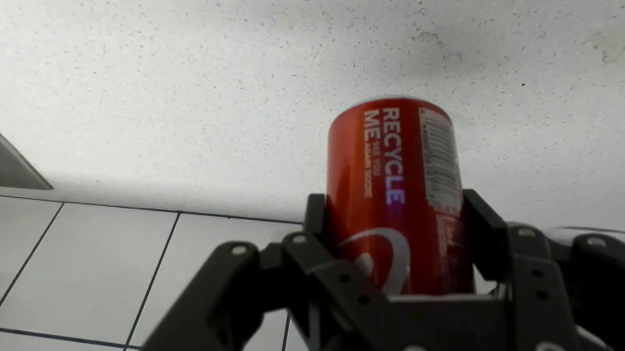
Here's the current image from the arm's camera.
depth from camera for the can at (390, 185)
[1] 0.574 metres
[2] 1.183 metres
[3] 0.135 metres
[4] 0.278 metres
3
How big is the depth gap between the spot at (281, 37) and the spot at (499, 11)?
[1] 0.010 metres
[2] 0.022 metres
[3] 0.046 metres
3
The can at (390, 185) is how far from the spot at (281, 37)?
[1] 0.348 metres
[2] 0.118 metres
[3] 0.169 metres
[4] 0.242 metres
4
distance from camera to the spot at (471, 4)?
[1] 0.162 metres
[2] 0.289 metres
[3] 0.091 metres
2
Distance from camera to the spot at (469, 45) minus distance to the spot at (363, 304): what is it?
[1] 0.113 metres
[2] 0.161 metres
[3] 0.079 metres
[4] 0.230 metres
4
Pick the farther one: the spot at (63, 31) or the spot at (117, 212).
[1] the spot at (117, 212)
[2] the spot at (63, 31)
1
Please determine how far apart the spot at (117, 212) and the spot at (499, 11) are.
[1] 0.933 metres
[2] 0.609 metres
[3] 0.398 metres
2
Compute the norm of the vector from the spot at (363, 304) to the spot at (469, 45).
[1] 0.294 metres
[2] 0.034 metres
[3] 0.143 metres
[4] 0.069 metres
1
